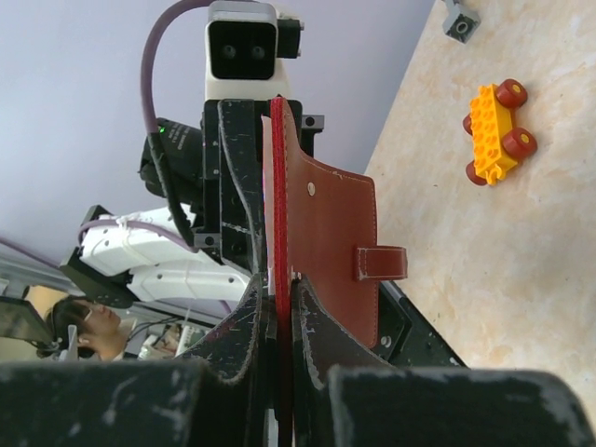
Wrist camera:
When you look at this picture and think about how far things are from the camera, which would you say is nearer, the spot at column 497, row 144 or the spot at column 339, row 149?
the spot at column 497, row 144
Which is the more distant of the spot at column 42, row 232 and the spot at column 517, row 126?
the spot at column 42, row 232
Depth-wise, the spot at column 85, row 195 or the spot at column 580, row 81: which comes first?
the spot at column 580, row 81
